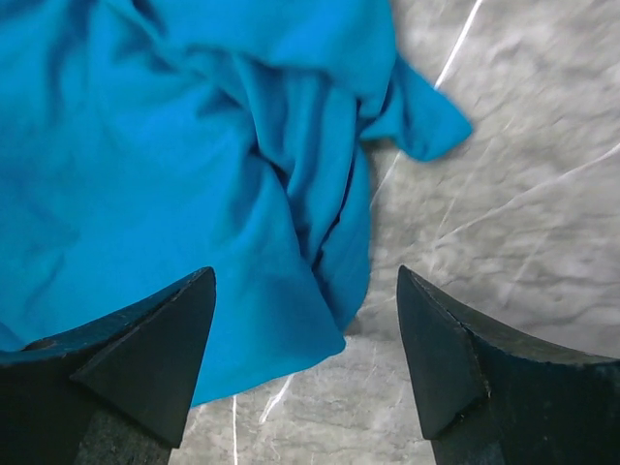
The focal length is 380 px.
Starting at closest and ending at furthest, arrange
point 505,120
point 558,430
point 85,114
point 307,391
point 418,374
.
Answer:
point 558,430 → point 418,374 → point 505,120 → point 307,391 → point 85,114

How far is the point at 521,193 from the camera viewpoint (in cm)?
17.1

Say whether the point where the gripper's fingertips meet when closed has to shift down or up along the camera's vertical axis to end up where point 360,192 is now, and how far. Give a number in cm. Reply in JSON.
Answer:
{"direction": "up", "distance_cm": 3.6}

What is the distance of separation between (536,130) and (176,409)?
179 millimetres

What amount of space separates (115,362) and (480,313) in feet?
0.284

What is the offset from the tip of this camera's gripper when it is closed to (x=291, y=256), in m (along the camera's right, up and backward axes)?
(-0.007, 0.007, -0.028)

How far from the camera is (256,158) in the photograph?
0.592 ft

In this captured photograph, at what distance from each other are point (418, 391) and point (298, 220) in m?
0.094

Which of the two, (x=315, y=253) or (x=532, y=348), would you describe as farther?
(x=315, y=253)

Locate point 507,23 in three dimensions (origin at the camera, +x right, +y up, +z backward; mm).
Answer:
(86, 94, -171)

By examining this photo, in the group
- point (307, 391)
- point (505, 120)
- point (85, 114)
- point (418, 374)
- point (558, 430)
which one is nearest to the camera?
point (558, 430)

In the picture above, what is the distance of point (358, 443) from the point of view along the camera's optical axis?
7.67 inches

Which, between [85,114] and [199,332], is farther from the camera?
[85,114]

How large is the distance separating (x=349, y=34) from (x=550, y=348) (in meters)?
0.140

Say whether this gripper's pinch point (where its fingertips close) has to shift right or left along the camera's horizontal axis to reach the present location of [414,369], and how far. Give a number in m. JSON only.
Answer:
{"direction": "right", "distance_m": 0.036}

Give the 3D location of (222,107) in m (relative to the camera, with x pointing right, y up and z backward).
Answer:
(-0.046, 0.060, -0.184)

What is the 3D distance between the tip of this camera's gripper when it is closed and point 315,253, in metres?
0.037

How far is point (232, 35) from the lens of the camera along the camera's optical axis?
0.163 m

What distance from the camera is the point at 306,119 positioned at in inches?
6.78

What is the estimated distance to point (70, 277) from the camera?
23.3cm

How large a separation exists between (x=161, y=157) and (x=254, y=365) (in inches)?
4.44

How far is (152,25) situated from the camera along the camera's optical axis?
7.08 inches

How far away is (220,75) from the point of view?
0.176 m

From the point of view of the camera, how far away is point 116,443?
3.12 inches

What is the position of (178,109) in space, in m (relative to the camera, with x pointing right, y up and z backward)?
(-0.068, 0.059, -0.185)

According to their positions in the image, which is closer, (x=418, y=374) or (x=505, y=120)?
(x=418, y=374)

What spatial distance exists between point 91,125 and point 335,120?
0.154 metres
